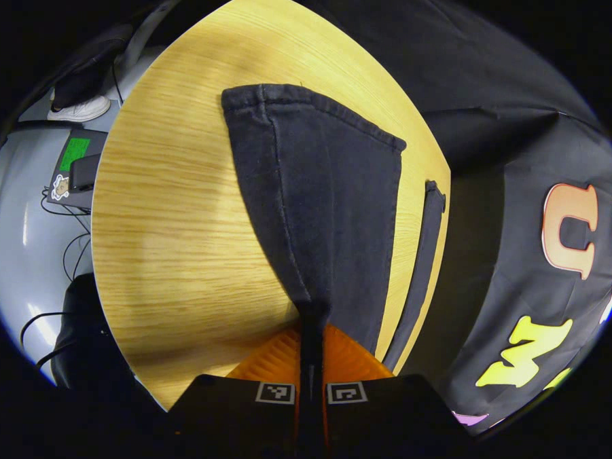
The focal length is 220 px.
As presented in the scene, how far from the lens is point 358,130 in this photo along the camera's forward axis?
0.497 ft

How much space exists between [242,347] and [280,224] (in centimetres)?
8.7

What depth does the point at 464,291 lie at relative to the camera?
1.689ft

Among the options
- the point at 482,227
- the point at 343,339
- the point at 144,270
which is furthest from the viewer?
the point at 482,227

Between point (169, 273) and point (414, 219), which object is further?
point (414, 219)

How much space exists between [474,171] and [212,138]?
0.746m

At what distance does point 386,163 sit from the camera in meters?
0.188

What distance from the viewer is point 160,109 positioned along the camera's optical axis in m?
0.063

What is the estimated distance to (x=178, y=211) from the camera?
0.080m

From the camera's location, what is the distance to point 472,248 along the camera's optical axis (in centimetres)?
51.4

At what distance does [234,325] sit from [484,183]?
2.413 feet

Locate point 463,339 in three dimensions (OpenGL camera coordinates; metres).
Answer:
(0.506, -0.399, -0.476)

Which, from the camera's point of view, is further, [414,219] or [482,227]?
[482,227]

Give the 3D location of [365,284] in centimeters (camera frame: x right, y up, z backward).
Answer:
(5.3, -5.6, -18.5)

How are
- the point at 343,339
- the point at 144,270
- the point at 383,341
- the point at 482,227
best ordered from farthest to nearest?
1. the point at 482,227
2. the point at 383,341
3. the point at 343,339
4. the point at 144,270

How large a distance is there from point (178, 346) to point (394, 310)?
0.308 metres

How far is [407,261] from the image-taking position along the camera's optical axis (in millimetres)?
303

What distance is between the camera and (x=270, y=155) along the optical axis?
0.322ft

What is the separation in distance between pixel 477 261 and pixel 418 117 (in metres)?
0.497

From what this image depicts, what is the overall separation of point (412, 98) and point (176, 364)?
828 mm

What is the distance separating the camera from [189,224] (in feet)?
0.276

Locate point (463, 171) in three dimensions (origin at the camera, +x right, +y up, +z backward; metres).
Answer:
(0.516, 0.225, -0.557)
